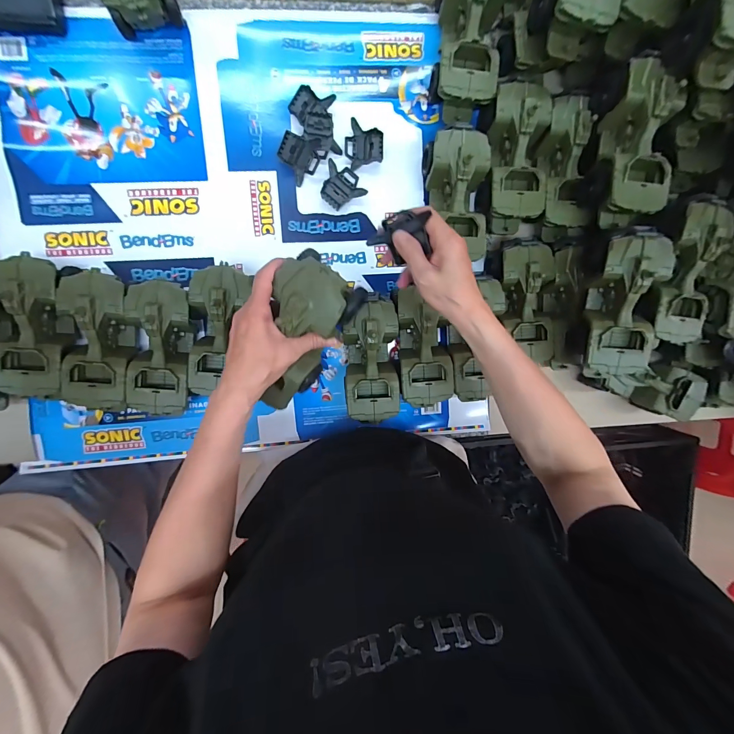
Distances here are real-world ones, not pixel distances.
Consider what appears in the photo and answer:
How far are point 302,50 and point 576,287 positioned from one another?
1.693ft

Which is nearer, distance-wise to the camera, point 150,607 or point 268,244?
point 150,607

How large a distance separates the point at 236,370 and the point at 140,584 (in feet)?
0.67

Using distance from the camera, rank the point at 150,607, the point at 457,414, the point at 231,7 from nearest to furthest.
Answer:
the point at 150,607 < the point at 231,7 < the point at 457,414

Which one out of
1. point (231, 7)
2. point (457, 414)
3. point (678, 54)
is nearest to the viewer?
point (678, 54)

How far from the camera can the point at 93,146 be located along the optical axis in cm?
45.4

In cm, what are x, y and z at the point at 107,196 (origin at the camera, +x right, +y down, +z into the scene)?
(-36.6, -24.0, 46.7)

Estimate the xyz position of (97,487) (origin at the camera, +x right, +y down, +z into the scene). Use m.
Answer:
(-0.441, 0.197, 0.542)

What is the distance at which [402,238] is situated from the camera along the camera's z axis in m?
0.33

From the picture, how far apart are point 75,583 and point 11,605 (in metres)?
0.05

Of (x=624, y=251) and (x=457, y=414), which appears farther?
(x=457, y=414)

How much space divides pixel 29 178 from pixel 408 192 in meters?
0.53

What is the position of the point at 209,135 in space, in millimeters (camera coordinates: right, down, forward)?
(-225, -329, 472)

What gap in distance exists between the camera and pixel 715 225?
0.40m

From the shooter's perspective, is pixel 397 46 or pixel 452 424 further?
pixel 452 424

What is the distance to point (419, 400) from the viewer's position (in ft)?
1.59

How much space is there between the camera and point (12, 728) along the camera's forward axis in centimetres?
31.0

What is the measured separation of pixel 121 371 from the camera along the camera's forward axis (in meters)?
0.45

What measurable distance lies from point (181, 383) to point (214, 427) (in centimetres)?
17.7

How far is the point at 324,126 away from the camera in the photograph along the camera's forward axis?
46.5 cm

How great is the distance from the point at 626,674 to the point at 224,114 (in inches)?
26.55

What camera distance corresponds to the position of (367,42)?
1.553ft

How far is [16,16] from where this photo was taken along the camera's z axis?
420mm
